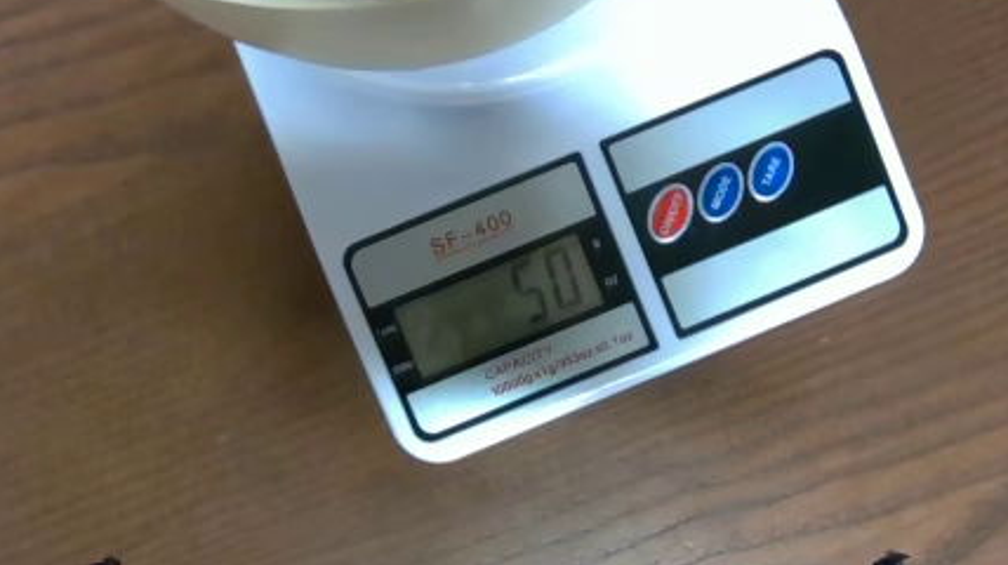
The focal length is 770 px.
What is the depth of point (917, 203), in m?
0.200
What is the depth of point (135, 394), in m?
0.218
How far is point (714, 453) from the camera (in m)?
0.212
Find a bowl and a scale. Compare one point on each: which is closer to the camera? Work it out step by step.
Bowl: pixel (427, 24), depth ≈ 13.0 cm
Scale: pixel (601, 196), depth ≈ 19.8 cm
Comparison: 13.0 < 19.8
Closer to the camera: bowl
